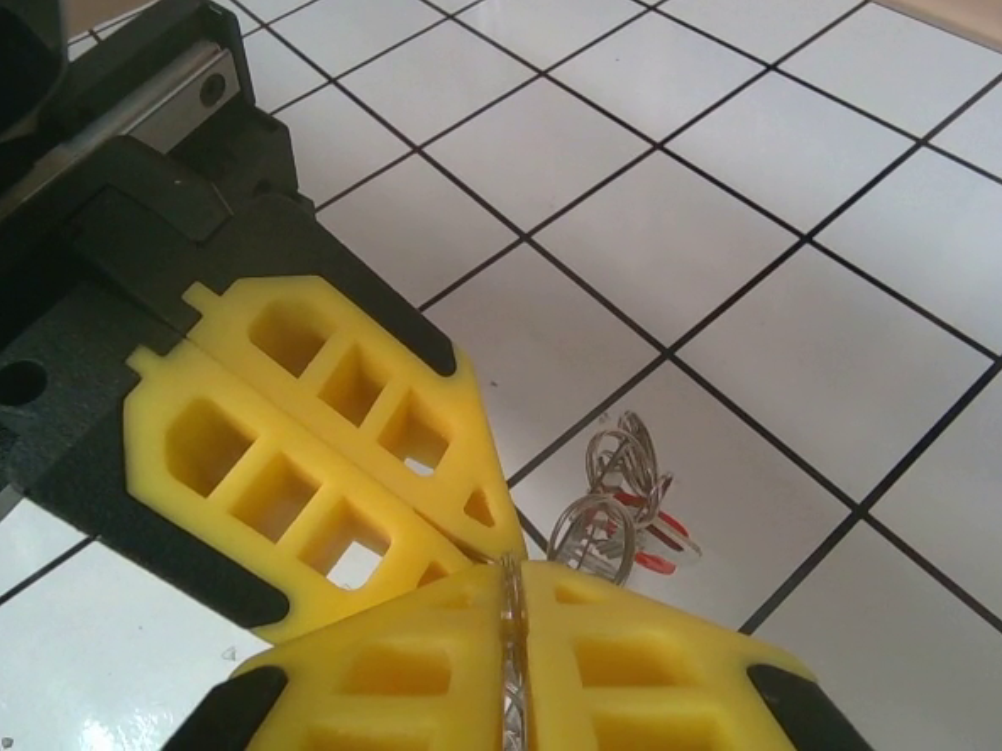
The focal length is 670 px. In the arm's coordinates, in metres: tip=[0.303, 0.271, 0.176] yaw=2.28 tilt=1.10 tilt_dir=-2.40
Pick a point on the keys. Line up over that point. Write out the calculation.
Keys: pixel (650, 518)
Going straight down, the gripper lands at: (551, 738)
Gap right in the image ~ 0.042 m
Gap up in the image ~ 0.076 m
Image right, in the arm's axes = (cos(yaw), sin(yaw)) = (cos(2.28), sin(2.28)) = (-0.651, 0.759)
Image up, in the arm's axes = (-sin(yaw), cos(yaw)) = (-0.759, -0.651)
Move = gap right * image right + gap up * image up = 0.042 * (-0.651, 0.759) + 0.076 * (-0.759, -0.651) = (-0.085, -0.018) m
New position = tip + move = (0.303, 0.271) + (-0.085, -0.018) = (0.218, 0.253) m
Length of the move = sqrt((-0.085)**2 + (-0.018)**2) = 0.087 m
Lined up before the move (within 0.02 m)? 0.087 >= 0.02, so no
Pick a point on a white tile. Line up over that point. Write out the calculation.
White tile: pixel (823, 383)
Going straight down, the gripper lands at: (551, 738)
Gap right in the image ~ 0.125 m
Gap up in the image ~ 0.131 m
Image right, in the arm's axes = (cos(yaw), sin(yaw)) = (cos(2.28), sin(2.28)) = (-0.651, 0.759)
Image up, in the arm's axes = (-sin(yaw), cos(yaw)) = (-0.759, -0.651)
Move = gap right * image right + gap up * image up = 0.125 * (-0.651, 0.759) + 0.131 * (-0.759, -0.651) = (-0.181, 0.010) m
New position = tip + move = (0.303, 0.271) + (-0.181, 0.010) = (0.122, 0.281) m
Length of the move = sqrt((-0.181)**2 + 0.010**2) = 0.181 m
Lined up before the move (within 0.02 m)? 0.181 >= 0.02, so no
